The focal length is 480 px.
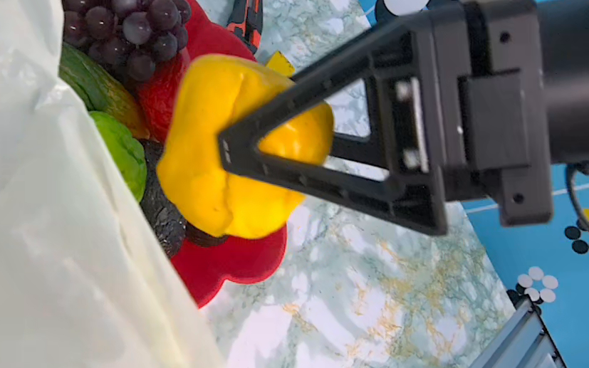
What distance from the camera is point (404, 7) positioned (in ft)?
2.618

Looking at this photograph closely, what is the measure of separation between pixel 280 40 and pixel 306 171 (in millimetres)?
427

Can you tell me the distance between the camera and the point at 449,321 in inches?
23.60

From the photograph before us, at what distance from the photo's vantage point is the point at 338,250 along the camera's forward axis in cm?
50.0

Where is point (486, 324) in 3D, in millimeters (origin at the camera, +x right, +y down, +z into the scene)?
(219, 155, 661)

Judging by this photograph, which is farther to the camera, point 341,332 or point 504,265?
point 504,265

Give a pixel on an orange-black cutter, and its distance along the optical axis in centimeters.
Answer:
(248, 6), 51.4 centimeters

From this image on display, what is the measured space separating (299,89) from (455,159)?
0.050 metres

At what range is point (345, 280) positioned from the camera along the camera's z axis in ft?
1.605

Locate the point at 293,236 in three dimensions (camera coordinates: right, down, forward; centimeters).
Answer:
(-0.6, 4.4, 45.7)

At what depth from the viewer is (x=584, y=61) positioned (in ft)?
0.555

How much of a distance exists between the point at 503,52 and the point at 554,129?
0.038 metres

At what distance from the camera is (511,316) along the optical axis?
71.8 cm

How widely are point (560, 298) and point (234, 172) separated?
70.4cm

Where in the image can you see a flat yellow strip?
[280,66]

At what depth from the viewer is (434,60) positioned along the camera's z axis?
14.5cm

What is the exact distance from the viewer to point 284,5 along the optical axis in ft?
1.981
